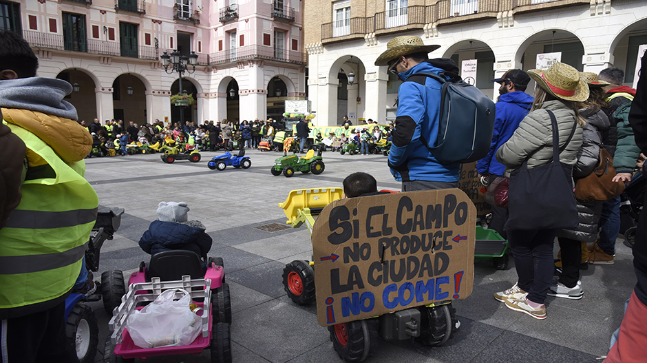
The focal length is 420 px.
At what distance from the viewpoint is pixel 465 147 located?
2.75 meters

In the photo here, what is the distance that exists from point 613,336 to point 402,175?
1.52 m

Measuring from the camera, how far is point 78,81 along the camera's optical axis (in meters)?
34.1

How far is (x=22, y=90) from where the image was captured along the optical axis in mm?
1524

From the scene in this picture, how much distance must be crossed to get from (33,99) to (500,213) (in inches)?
157

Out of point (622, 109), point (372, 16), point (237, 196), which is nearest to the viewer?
point (622, 109)

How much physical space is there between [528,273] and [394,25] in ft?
76.3

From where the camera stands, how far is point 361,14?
25.4 m

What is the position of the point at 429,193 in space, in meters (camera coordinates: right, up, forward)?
(0.62, -0.07, 2.50)

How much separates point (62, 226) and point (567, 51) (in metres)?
25.2

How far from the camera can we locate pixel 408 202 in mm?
2467

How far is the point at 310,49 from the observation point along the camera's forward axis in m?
28.2

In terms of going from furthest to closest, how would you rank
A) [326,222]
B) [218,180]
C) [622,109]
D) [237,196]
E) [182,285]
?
[218,180] > [237,196] > [622,109] > [182,285] > [326,222]

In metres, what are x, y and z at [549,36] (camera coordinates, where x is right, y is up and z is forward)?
(11.67, 7.50, 21.88)

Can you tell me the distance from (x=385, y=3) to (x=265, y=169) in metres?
16.0

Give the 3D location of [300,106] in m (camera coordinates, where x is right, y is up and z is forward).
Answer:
(-1.50, 4.88, 27.58)

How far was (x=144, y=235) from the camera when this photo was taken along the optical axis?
2.94 metres

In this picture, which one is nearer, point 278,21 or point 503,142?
point 503,142

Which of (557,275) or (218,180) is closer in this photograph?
(557,275)

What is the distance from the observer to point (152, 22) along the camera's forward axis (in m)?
32.4

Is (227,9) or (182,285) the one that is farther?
(227,9)

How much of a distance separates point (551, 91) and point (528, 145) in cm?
43

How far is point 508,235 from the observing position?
3.17m
